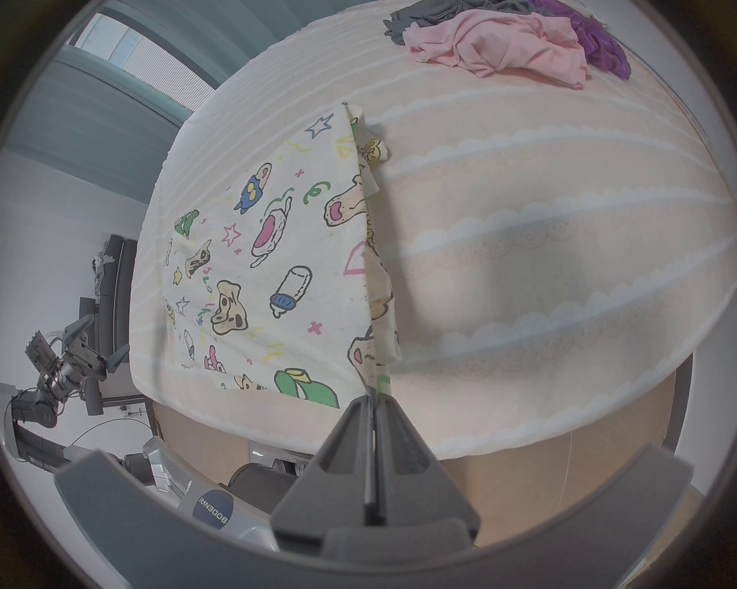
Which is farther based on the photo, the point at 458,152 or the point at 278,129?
the point at 278,129

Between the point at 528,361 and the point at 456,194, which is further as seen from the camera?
the point at 456,194

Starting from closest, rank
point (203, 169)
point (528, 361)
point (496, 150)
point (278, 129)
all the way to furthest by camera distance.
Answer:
point (528, 361) < point (496, 150) < point (278, 129) < point (203, 169)

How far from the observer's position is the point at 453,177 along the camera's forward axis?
0.14 metres

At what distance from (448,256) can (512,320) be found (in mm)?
62

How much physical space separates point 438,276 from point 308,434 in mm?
169

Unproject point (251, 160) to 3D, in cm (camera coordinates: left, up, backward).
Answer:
(17.1, 19.9, -23.2)

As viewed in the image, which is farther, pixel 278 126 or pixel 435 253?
pixel 278 126

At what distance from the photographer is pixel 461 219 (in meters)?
0.13

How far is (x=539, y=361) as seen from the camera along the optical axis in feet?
0.33

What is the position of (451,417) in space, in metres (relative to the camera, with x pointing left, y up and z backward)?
(-0.057, -0.082, -0.116)

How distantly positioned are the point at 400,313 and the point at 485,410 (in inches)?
3.53

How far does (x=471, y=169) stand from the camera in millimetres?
133

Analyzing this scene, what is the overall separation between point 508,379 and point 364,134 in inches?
9.08

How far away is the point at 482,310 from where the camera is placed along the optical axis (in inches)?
4.72

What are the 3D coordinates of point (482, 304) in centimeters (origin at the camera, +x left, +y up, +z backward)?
(-7.6, -0.6, -12.0)

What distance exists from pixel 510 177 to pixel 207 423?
0.44 m

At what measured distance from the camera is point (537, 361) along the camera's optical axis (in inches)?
4.03

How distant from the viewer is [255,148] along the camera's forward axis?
235 millimetres

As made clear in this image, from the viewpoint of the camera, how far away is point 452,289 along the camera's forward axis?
129 mm

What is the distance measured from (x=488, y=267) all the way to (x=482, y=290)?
1.7 cm

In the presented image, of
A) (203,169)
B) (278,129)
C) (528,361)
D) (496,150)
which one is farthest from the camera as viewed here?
(203,169)

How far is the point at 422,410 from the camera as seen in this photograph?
0.12m
